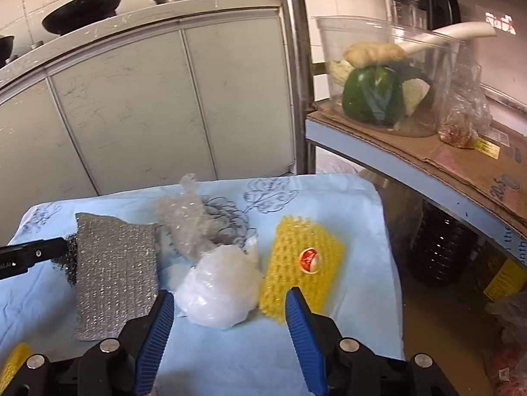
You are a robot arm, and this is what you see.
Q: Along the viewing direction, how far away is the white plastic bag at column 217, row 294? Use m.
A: It's roughly 0.164 meters from the lens.
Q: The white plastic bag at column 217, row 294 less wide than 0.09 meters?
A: yep
